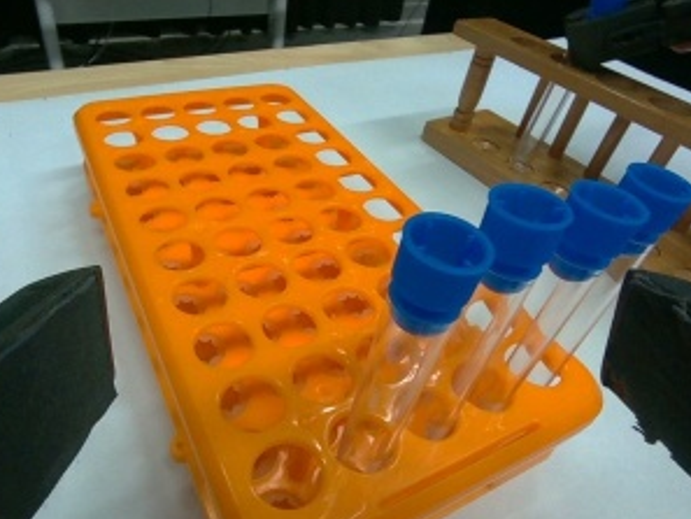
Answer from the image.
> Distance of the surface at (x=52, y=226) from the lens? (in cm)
Approx. 24.9 cm
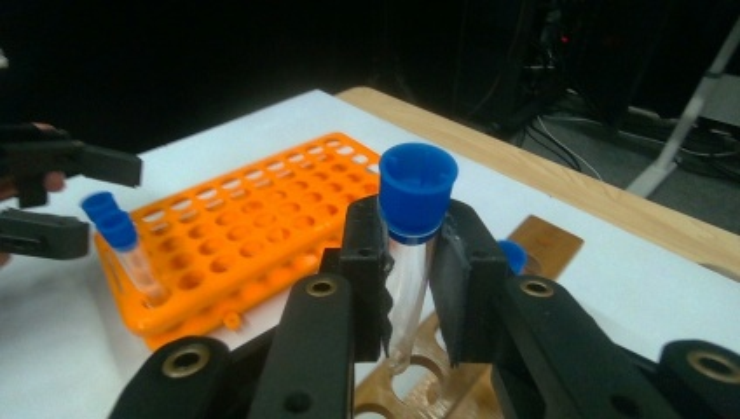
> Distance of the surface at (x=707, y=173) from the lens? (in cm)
Approx. 148.3 cm
